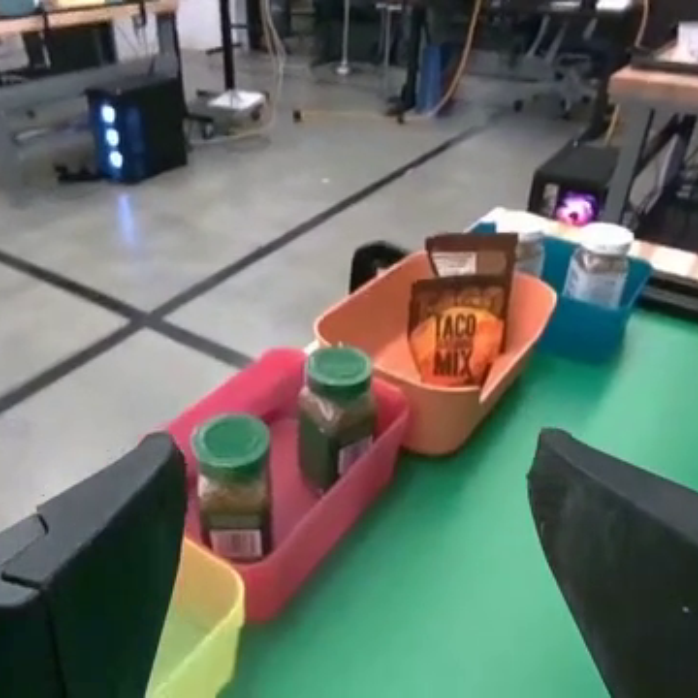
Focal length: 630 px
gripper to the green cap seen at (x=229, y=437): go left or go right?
Left.
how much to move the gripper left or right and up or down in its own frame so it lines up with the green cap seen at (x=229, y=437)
Left 50 millimetres, down 110 millimetres.
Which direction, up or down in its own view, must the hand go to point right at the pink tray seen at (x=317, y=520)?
Down.
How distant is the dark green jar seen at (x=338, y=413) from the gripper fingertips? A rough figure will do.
303 millimetres.
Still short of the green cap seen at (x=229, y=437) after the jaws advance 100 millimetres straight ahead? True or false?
True.
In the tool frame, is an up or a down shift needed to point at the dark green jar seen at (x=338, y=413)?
Down.
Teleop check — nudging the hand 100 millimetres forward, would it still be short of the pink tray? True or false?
True.
